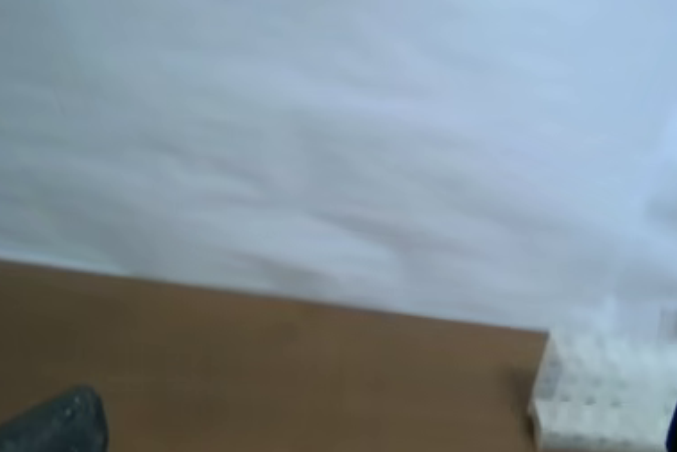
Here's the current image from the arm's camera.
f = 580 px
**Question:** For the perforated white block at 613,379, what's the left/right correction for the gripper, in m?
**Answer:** Right by 0.182 m

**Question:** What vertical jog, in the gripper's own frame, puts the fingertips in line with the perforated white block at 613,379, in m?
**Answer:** Down by 0.265 m

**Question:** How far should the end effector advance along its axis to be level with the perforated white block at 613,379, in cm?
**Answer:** About 30.3 cm

